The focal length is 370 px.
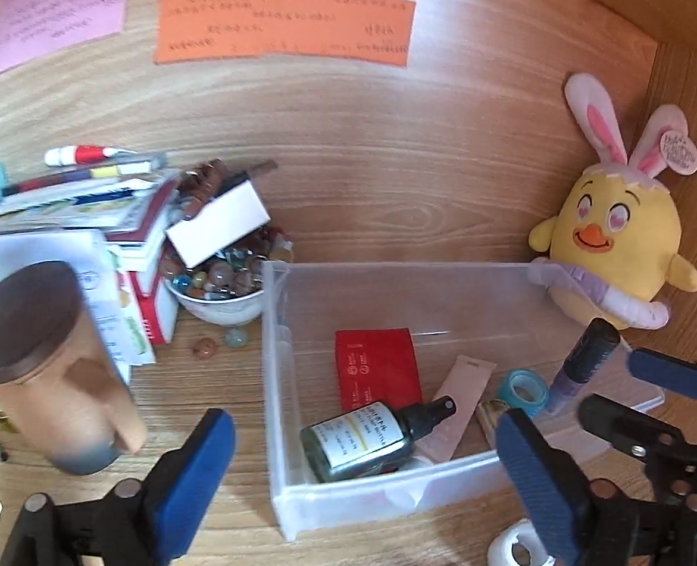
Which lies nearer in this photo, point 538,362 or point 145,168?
point 145,168

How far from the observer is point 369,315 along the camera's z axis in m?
0.287

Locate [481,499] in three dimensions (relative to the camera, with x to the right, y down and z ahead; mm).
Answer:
(85, 138, 194)

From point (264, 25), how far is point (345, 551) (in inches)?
14.49

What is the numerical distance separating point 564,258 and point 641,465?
0.220 metres

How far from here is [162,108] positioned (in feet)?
0.834

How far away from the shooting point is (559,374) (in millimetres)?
232

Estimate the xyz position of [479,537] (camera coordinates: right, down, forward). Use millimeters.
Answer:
(79, 153, 172)

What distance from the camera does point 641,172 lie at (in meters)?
0.280

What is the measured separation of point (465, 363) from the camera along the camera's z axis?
0.280 metres

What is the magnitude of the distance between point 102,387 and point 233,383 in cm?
12.5

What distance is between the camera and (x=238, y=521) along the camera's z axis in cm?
17.3

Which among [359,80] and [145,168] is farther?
[359,80]

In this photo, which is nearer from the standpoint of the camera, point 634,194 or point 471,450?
point 471,450

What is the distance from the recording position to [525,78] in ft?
0.960

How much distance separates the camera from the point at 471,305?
0.986ft

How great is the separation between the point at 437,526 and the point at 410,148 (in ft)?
1.014

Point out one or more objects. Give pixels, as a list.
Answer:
- clear bin [366, 504]
- white tape roll [519, 549]
